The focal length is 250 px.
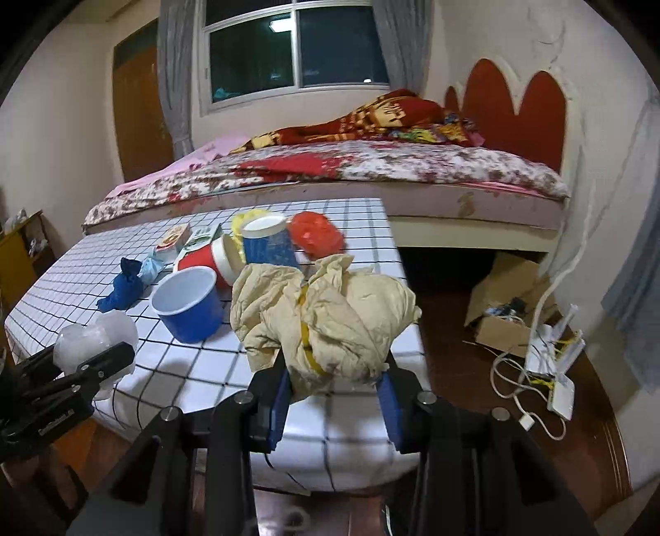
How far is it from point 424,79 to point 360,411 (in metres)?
2.217

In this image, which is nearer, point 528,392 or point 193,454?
point 193,454

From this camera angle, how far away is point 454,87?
1.230 meters

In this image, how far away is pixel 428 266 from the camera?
1.071m

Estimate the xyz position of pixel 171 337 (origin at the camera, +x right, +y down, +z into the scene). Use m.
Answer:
(-0.182, 0.060, 0.241)

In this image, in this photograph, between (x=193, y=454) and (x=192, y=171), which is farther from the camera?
(x=192, y=171)

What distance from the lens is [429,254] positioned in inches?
43.98

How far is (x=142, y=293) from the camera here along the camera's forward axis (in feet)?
1.039

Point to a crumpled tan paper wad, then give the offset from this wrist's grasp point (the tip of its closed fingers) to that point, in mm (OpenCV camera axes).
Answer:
(325, 317), offset (-4, -23, -29)

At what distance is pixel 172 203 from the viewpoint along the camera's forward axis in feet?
2.108

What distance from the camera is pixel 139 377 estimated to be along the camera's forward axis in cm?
19.3

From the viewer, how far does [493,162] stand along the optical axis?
1.901 feet

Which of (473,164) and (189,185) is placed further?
(189,185)

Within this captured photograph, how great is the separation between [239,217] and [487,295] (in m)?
0.805

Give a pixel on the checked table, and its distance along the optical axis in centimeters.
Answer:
[351, 222], 44.5 centimeters

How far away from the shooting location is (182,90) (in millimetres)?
1377

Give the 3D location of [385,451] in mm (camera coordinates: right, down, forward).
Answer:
(36, 116, 146)

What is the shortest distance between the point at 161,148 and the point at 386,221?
7.892 feet

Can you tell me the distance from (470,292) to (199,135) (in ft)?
7.690
